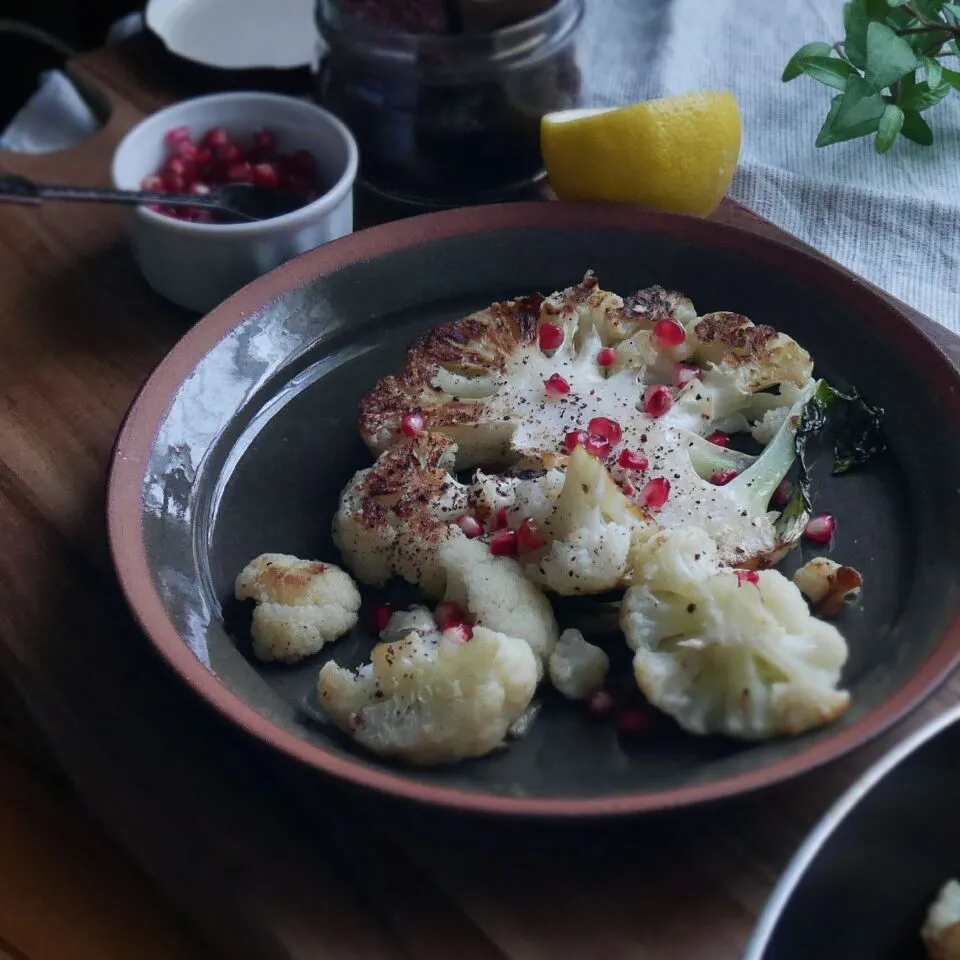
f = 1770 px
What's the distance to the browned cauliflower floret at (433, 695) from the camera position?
50.0 centimetres from the camera.
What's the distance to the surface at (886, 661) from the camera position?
51.9 centimetres from the camera.
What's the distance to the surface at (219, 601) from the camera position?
55.1 centimetres from the camera.
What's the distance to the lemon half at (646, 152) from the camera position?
63.4 centimetres from the camera.
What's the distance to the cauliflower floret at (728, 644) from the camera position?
50.3 centimetres from the camera.
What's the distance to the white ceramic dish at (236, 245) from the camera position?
63.4 centimetres from the camera.
